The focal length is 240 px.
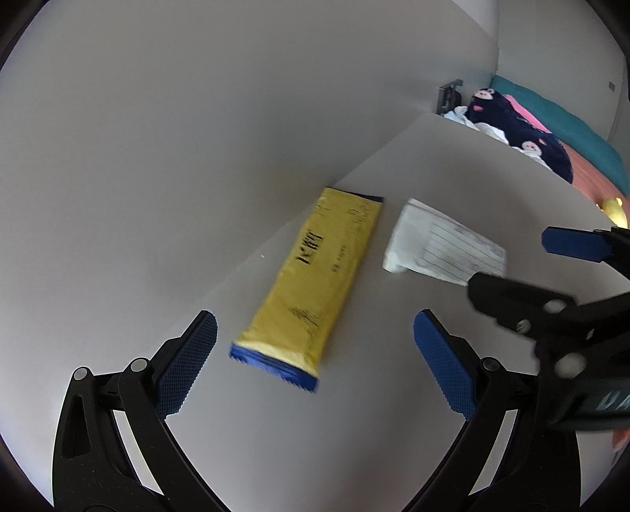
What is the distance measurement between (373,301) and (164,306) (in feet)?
0.400

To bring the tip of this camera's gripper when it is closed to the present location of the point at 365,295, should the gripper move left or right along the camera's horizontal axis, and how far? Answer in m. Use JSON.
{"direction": "right", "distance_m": 0.029}

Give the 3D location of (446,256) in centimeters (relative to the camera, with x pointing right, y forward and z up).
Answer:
(7.4, 12.4, -0.2)

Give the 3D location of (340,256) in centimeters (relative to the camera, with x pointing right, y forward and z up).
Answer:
(1.3, 13.7, -0.2)

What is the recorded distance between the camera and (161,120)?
0.074 meters

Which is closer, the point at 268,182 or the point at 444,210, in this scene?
the point at 268,182

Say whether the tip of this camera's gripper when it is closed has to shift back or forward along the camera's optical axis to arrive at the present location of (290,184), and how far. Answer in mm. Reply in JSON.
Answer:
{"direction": "forward", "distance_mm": 28}

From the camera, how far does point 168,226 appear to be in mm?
102

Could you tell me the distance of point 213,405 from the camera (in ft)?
0.340

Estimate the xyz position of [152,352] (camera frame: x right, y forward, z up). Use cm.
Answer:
(-10.7, 12.2, -6.5)

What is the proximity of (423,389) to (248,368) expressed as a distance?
0.094m

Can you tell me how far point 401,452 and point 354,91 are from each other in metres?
0.233

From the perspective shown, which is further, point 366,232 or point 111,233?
point 366,232

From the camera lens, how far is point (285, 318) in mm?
112

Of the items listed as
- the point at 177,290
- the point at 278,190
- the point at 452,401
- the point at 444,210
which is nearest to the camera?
the point at 452,401

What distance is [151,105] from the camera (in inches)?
2.61

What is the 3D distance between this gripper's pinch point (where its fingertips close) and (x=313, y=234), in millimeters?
48

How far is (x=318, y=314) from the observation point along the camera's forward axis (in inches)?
4.56

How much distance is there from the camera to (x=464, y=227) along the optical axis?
0.128m

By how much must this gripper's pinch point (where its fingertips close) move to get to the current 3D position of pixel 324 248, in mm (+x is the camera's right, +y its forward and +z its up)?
(5, 9, 37)

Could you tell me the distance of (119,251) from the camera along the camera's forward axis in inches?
3.33

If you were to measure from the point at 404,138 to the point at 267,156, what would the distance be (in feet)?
0.619

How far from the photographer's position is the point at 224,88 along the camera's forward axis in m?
0.087

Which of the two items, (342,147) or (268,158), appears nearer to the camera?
(268,158)

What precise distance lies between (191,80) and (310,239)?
0.350 ft

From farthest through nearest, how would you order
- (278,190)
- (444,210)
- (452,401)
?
1. (444,210)
2. (278,190)
3. (452,401)

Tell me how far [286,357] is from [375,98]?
21.0cm
